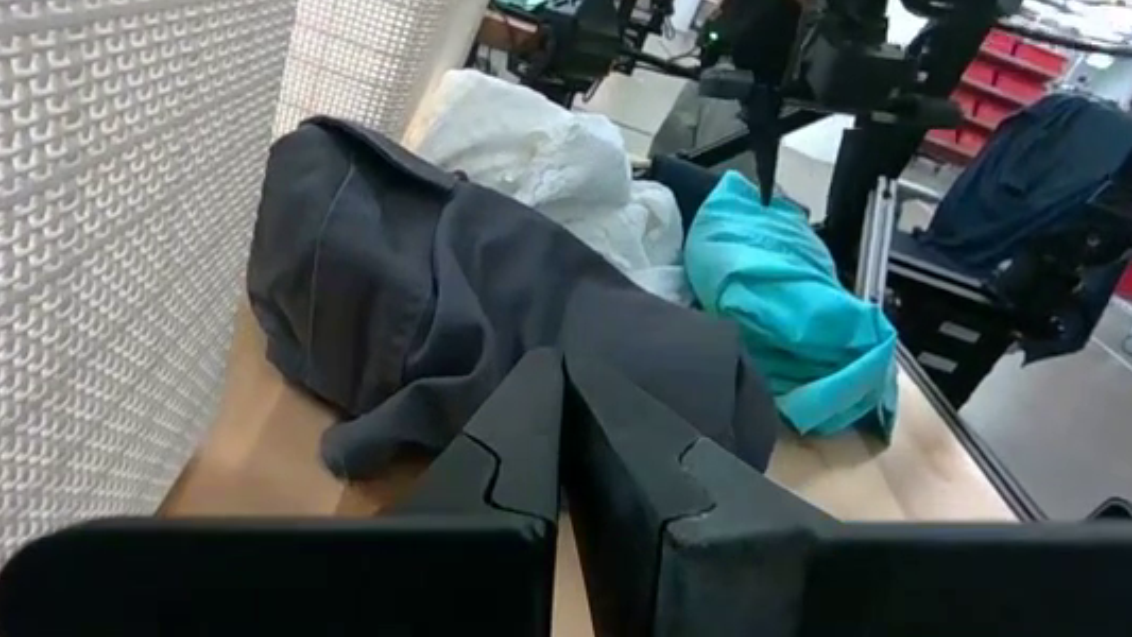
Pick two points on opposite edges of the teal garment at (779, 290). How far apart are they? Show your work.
Actual span ≈ 24.3 cm
Edges: (710, 196), (886, 437)
Apparent span = √((886 − 710)² + (437 − 196)²) = 298 px
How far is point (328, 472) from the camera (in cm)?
30.1
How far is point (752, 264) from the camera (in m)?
0.462
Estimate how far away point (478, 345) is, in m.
0.295
